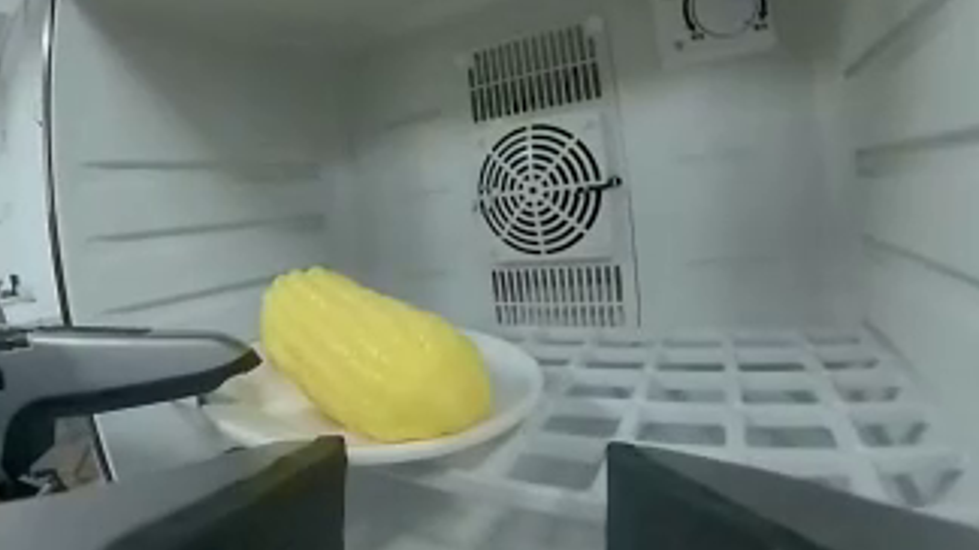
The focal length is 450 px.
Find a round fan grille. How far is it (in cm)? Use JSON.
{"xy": [539, 185], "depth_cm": 28.4}
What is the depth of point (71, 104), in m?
0.196
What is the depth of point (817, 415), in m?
0.127
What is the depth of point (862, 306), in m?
0.182
